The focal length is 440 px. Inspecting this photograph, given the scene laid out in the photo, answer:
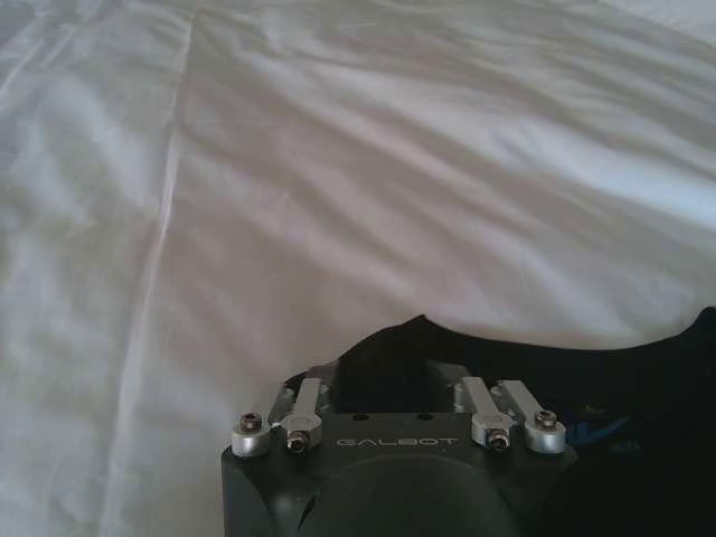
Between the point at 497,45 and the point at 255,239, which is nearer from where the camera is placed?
the point at 255,239

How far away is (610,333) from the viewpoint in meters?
0.26

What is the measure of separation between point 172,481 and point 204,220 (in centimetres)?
18.3

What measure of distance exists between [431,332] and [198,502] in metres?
0.14

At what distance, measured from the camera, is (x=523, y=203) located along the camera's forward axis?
1.110 ft

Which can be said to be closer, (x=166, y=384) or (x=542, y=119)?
(x=166, y=384)

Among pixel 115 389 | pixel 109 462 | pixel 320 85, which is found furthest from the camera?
pixel 320 85

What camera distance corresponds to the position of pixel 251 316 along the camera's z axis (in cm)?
25.4

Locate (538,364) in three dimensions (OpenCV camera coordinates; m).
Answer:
(0.098, 0.048, 0.238)

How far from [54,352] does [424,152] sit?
0.31m

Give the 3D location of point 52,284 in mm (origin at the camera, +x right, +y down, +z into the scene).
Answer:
(-188, 6, 268)

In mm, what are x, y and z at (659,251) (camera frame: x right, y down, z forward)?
(210, -17, 305)

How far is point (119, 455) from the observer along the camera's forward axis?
0.19 meters

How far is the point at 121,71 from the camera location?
19.69 inches

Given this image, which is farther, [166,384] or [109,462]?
[166,384]

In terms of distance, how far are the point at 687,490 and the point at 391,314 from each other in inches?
6.43

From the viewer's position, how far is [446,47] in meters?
0.57

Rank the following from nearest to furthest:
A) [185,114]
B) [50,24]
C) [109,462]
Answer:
1. [109,462]
2. [185,114]
3. [50,24]

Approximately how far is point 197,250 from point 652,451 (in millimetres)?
282

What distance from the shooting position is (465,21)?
0.66 metres

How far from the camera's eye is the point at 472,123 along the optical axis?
0.42m

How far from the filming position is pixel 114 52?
1.791ft

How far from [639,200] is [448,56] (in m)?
0.31
